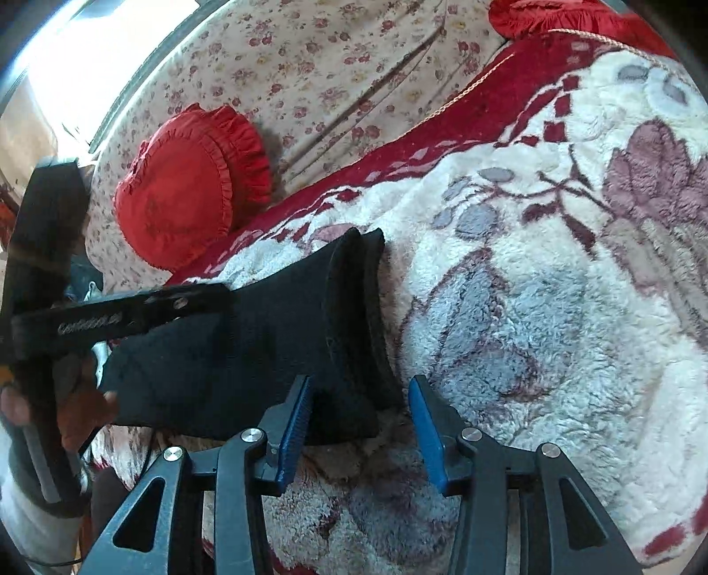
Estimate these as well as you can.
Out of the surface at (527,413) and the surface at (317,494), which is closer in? the surface at (527,413)
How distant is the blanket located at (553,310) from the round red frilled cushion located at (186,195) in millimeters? ~531 mm
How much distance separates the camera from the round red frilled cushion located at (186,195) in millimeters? ~389 mm
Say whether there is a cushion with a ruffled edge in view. Yes, there is.
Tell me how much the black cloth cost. I can't tell the black cloth's price from the photo.
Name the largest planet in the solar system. Jupiter
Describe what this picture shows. A gripper with blue-tipped jaws faces a folded black cloth lying on a fluffy floral blanket, with a frilled red cushion behind it and a person's hand at the left.
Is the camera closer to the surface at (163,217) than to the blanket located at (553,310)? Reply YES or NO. NO
